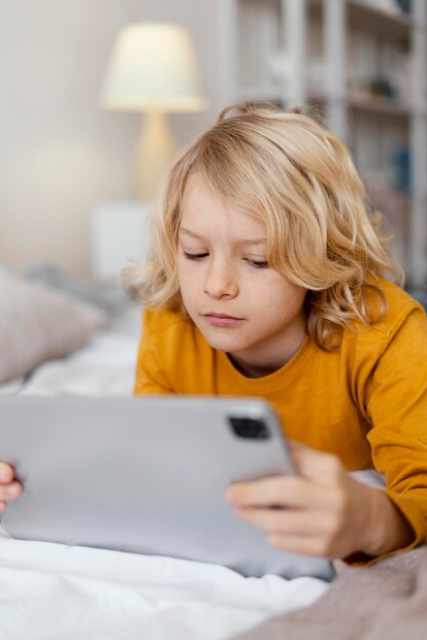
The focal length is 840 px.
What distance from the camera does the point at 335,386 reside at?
3.32ft

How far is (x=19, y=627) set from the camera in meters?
0.64

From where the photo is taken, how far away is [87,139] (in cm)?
327

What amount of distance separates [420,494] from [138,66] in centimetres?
242

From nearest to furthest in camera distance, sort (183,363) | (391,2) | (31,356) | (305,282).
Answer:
1. (305,282)
2. (183,363)
3. (31,356)
4. (391,2)

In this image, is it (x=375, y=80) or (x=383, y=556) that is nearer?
(x=383, y=556)

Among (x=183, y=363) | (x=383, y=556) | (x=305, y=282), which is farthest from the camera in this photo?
(x=183, y=363)

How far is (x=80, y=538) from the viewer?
2.54ft

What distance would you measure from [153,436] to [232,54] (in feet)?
11.1

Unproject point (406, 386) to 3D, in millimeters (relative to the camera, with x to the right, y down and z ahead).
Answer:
(204, 70, 883)

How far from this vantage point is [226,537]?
27.7 inches

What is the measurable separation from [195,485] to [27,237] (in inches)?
99.1

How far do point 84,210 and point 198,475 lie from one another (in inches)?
109

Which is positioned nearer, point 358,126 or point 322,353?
point 322,353

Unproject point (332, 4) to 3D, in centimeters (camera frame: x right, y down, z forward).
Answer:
(54, -143, 380)

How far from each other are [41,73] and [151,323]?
7.00 feet

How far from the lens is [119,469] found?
662mm

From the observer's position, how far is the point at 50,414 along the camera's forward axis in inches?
24.9

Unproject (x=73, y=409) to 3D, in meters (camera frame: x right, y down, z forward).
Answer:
(-0.10, 0.07, 0.62)

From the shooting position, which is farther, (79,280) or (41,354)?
(79,280)

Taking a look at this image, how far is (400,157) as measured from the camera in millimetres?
4829

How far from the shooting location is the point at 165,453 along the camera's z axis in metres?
0.63

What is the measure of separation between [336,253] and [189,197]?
0.19m
